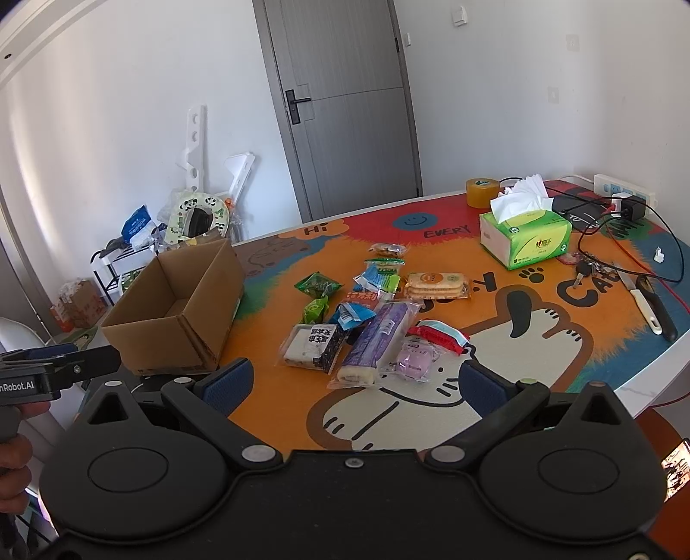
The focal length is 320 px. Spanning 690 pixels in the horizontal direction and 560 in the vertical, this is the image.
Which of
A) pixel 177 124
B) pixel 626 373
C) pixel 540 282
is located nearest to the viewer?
pixel 626 373

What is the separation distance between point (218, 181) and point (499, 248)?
188.4 cm

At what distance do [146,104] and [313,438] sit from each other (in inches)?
85.84

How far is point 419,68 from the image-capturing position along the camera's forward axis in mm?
1526

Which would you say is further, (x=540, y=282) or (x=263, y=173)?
(x=263, y=173)

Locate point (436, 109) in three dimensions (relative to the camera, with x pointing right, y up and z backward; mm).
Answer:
(437, 949, -1527)

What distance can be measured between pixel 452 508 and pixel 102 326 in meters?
0.455

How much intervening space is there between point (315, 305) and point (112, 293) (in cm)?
235.6

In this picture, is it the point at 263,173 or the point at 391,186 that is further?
the point at 391,186

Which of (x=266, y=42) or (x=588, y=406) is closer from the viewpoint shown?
(x=588, y=406)

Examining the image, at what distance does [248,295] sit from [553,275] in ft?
1.596

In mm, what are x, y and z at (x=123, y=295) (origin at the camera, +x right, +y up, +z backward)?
(-343, -17, -388)

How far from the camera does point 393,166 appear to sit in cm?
206.0

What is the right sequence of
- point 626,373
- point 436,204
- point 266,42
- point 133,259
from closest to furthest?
point 626,373 < point 436,204 < point 266,42 < point 133,259

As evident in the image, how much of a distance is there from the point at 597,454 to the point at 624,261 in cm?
54.5

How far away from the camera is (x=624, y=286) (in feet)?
1.175

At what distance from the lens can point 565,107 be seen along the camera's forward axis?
67.7cm

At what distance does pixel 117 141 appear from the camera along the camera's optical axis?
154.0 centimetres

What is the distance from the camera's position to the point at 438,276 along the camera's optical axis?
426 mm

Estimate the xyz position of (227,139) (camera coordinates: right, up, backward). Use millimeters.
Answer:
(-792, 900, -1748)

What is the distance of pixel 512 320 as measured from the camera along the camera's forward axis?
1.187ft

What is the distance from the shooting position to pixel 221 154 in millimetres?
1784

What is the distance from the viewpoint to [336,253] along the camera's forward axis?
587 mm
